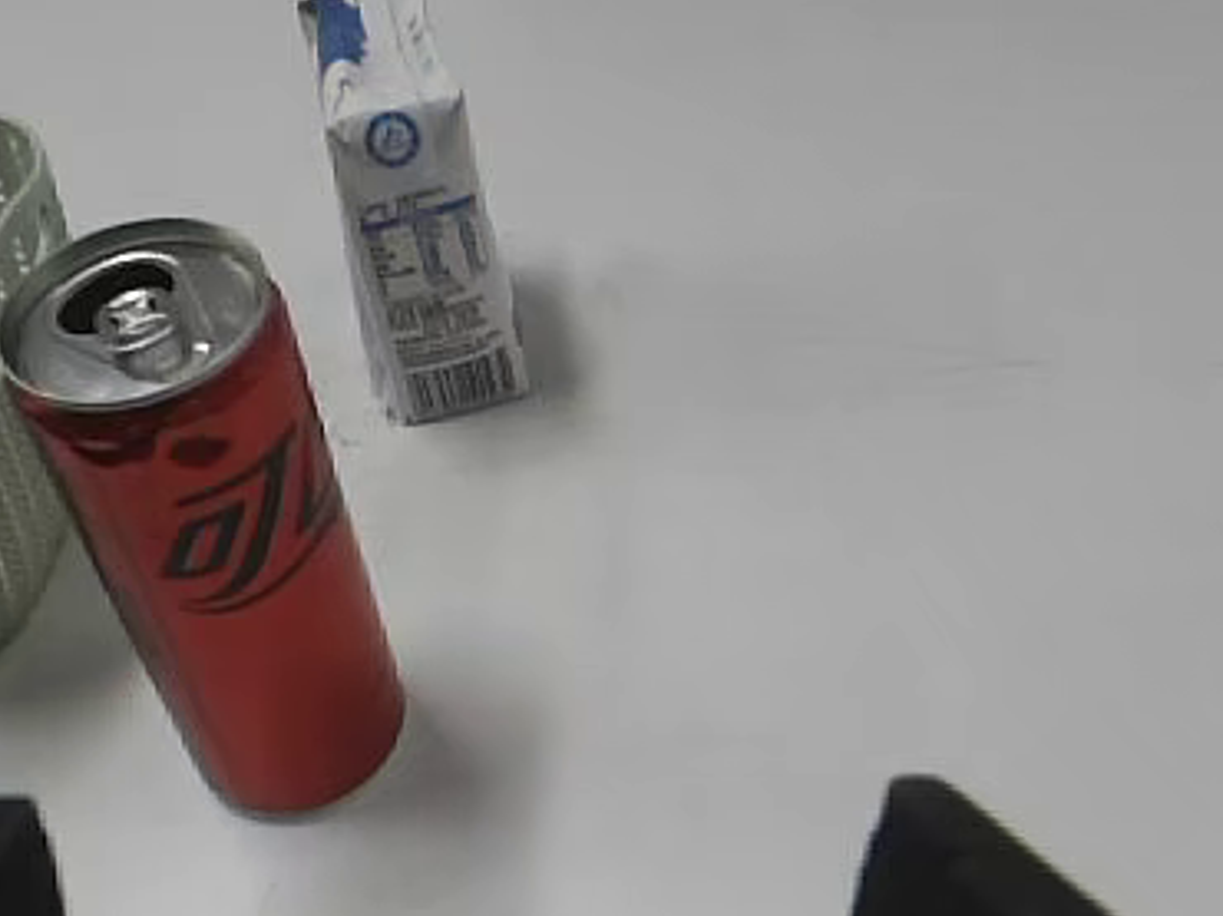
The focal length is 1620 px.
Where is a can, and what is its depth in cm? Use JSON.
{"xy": [157, 378], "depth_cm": 29.8}
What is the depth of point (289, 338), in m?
0.317
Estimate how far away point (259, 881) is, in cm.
38.7
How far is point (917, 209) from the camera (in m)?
0.500
